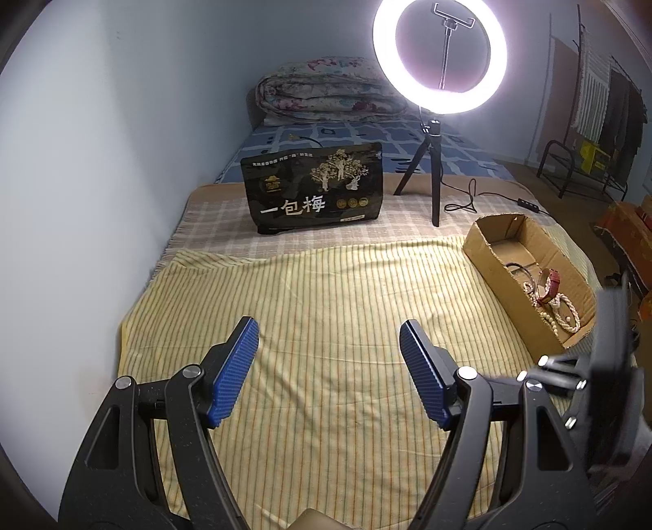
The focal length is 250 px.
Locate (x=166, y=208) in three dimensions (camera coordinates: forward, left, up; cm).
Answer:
(43.8, 33.2, 10.0)

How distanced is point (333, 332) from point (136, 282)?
339mm

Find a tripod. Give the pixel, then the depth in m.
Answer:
(436, 171), 0.428 m

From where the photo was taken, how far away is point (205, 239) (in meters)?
0.446

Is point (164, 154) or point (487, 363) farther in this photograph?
point (164, 154)

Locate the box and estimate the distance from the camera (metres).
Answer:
(501, 268), 0.296 metres

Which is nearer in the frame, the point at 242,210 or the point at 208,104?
the point at 242,210

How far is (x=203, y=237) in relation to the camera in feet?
1.469

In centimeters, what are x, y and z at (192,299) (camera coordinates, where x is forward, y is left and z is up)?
(33.9, 20.2, -6.3)

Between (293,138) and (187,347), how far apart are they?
2.748ft

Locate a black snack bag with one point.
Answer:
(313, 188)

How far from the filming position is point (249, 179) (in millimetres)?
383

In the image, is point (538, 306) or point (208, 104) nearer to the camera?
point (538, 306)

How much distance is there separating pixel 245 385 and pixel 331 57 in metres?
1.231

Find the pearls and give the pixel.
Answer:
(564, 312)

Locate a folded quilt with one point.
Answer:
[326, 94]

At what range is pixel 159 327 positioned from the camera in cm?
29.6

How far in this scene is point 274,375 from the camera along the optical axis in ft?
0.865

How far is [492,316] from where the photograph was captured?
11.96 inches

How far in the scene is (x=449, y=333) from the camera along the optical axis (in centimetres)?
29.4

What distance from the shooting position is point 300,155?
37.5 cm

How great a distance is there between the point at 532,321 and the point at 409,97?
385 millimetres
